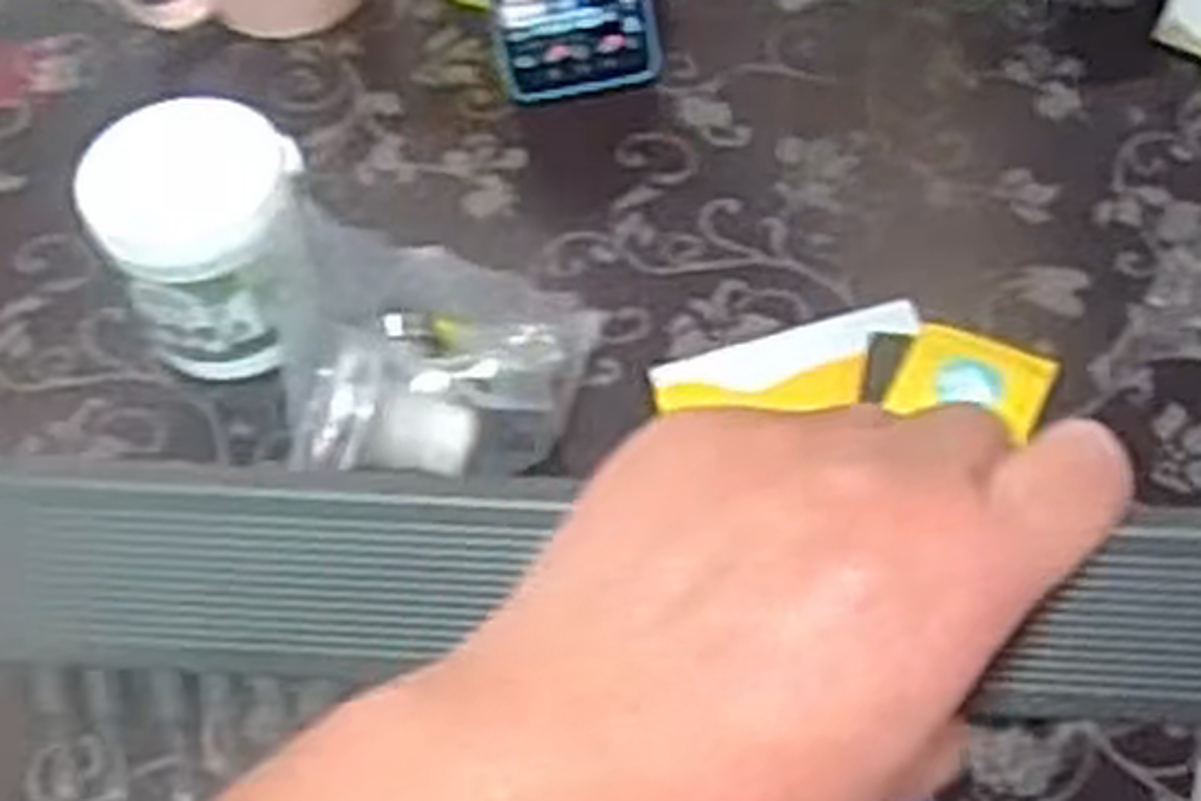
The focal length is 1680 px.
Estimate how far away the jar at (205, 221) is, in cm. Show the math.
Edge pixels: (198, 95), (198, 382)
Physical size ≈ 12.7 cm
Size in the image = 382 − 95 = 287 px
Distance from the camera = focal length × physical size / size in the image = 1680 × 12.7 / 287 = 74.3 cm
